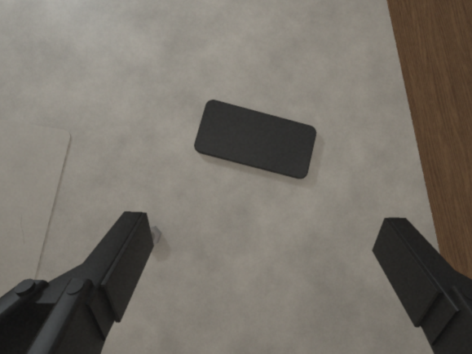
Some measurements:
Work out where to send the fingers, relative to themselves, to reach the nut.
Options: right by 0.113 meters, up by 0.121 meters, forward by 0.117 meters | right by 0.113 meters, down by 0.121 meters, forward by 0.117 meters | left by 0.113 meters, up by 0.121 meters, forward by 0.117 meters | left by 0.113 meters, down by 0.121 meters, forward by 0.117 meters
left by 0.113 meters, down by 0.121 meters, forward by 0.117 meters
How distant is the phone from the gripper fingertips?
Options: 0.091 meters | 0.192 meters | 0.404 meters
0.192 meters
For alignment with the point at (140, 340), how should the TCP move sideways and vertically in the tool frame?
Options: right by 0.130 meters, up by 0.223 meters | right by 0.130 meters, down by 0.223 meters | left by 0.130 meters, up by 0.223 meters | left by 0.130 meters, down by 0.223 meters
left by 0.130 meters, down by 0.223 meters
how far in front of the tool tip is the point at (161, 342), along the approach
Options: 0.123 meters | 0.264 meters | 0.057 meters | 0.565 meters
0.057 meters
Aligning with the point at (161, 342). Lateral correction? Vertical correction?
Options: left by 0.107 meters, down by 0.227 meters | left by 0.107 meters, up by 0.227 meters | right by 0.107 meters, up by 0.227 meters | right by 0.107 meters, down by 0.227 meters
left by 0.107 meters, down by 0.227 meters
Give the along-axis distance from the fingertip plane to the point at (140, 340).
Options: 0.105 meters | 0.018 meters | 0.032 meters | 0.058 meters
0.058 meters
